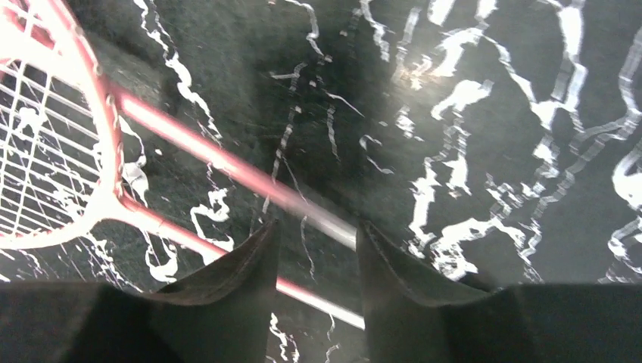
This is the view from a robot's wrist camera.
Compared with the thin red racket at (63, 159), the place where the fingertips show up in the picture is lower.
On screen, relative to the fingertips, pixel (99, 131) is higher.
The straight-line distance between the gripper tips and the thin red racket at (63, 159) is 0.13 m.
